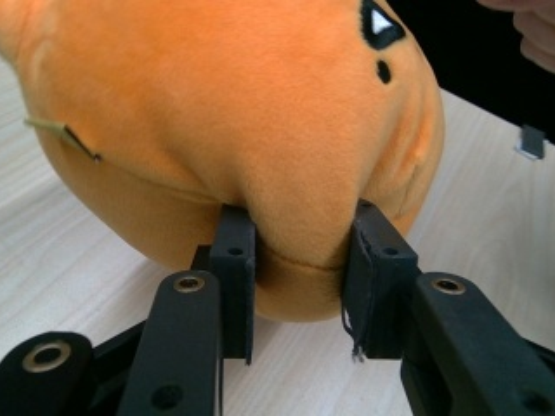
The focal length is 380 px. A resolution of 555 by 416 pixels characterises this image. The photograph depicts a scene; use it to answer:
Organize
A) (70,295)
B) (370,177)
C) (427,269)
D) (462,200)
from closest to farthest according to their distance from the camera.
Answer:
(370,177) → (70,295) → (427,269) → (462,200)

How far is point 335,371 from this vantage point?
0.189m

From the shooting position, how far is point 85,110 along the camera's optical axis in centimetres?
8.6

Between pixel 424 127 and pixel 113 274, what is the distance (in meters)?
0.165

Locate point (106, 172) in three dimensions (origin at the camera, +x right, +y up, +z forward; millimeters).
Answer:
(-44, 9, 94)

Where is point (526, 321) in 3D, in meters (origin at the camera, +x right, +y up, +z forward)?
(0.152, -0.070, 0.234)

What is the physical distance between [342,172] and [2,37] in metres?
0.087

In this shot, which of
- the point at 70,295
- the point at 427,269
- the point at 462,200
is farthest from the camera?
the point at 462,200

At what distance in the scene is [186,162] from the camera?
0.086 m

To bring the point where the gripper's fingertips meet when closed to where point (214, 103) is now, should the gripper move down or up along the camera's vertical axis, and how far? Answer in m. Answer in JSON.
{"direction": "up", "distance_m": 0.030}

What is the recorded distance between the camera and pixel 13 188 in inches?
8.36

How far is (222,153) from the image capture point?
0.267ft

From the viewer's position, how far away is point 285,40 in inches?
3.39

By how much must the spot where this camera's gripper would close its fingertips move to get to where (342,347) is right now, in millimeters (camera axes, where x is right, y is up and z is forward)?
(28, -65, 84)

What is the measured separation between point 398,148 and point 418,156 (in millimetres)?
10

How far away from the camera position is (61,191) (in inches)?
8.60

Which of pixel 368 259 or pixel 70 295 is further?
pixel 70 295

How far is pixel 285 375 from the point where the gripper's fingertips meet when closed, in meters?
0.101

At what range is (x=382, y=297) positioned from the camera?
0.076m

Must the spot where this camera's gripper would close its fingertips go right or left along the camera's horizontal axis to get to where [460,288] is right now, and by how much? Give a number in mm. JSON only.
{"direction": "right", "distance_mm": 28}

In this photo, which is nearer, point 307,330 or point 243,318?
point 243,318

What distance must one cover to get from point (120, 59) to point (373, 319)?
7.7cm

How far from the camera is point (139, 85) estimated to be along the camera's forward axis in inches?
3.19

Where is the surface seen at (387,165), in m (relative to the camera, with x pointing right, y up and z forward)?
(0.028, 0.011, 0.098)

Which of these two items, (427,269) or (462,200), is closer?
(427,269)

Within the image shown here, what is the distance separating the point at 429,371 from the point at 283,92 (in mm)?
61
